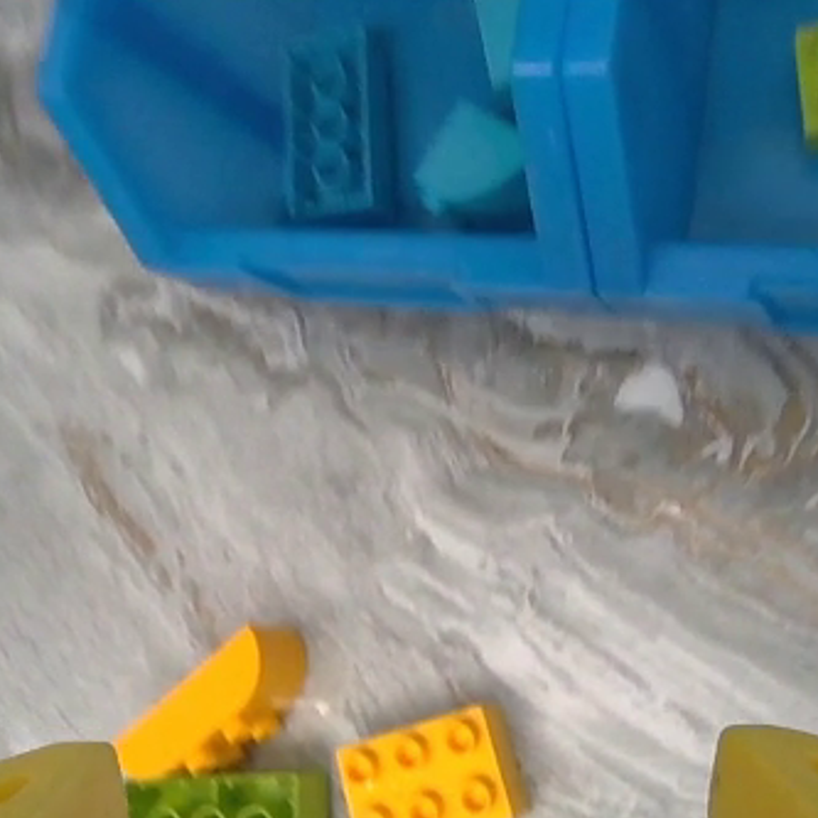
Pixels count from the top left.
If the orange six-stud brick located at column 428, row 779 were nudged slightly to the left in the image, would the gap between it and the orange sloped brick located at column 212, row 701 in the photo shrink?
Yes
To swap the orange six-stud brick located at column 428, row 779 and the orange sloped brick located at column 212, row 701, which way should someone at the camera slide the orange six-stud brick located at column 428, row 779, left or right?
Left
